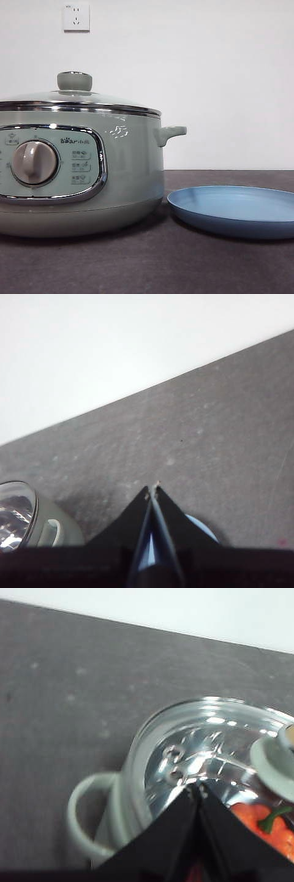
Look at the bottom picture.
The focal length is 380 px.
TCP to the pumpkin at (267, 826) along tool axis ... 15.4 cm
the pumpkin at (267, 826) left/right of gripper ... right
